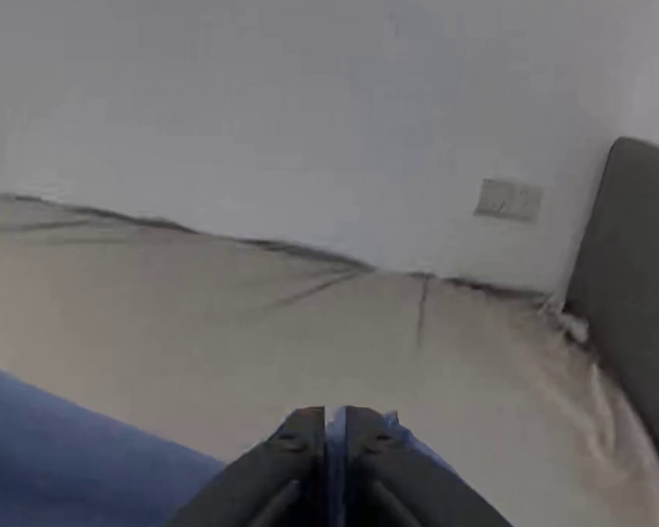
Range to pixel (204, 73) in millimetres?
1058
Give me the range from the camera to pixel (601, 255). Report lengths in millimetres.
984
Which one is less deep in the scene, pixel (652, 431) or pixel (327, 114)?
pixel (652, 431)
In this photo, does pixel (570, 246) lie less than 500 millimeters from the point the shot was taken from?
No.
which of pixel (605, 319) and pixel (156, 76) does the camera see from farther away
pixel (156, 76)
